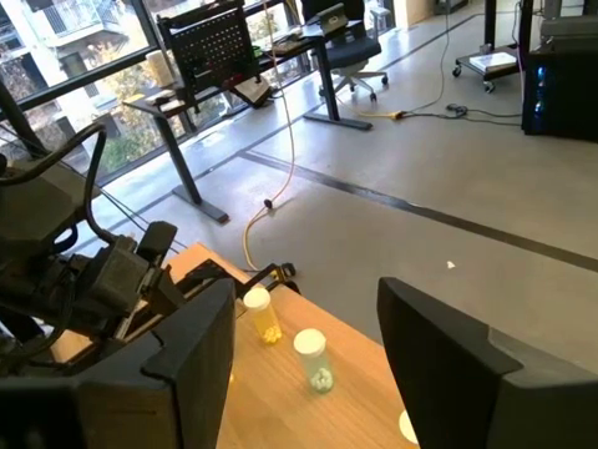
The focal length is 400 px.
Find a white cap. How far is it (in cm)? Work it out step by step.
Pixel: (309, 341)
Opposite edges: (294, 342), (325, 342)
Span in pixels = 325 - 294 = 31 px
Actual span ≈ 2.7 cm
Depth = focal length · actual span / span in pixels = 400 · 2.7 / 31 = 34.8 cm
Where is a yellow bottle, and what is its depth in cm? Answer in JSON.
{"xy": [257, 297], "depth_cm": 40.9}
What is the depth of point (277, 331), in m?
0.433
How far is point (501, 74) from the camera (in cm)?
303.2
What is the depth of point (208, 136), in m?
3.938
